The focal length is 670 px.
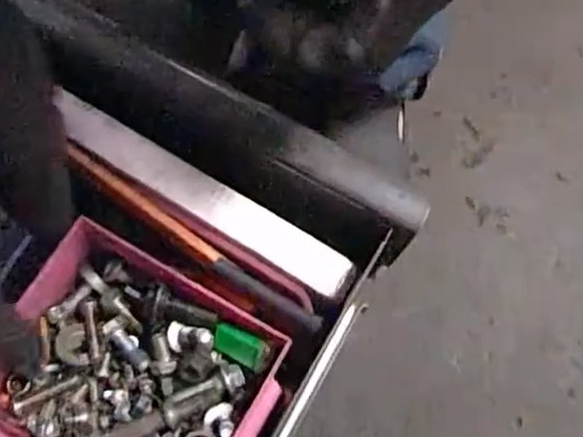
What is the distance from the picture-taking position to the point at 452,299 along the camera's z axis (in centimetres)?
78.0

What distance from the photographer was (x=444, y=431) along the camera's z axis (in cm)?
73.1

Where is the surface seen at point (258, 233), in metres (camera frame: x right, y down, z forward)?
(-0.017, 0.007, 0.329)

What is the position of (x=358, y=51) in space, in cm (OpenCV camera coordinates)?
(2.3, -5.8, 23.3)

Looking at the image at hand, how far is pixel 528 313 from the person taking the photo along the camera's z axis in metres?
0.781

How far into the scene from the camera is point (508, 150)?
837 mm

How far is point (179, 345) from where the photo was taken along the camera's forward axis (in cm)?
32.1

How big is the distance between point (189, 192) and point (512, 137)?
2.017ft

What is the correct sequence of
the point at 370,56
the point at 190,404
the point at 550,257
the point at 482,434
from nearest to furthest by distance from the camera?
1. the point at 370,56
2. the point at 190,404
3. the point at 482,434
4. the point at 550,257

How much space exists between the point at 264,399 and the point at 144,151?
13.1 centimetres

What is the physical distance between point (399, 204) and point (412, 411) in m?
0.500

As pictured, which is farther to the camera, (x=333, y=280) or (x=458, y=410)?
(x=458, y=410)

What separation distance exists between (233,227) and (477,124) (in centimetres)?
58.7

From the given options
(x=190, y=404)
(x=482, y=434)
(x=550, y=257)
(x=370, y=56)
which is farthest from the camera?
(x=550, y=257)

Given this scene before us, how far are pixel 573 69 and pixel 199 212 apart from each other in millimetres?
697

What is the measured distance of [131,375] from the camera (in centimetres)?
32.4

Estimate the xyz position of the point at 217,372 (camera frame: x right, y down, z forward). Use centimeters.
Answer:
(-3.6, 7.3, 31.6)

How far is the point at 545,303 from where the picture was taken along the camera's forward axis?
783 mm

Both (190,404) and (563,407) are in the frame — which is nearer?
(190,404)

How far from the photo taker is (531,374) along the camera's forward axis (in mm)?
756

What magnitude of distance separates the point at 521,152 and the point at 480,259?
149 millimetres

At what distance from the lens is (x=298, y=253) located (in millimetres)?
326

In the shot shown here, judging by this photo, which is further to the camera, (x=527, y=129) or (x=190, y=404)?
(x=527, y=129)
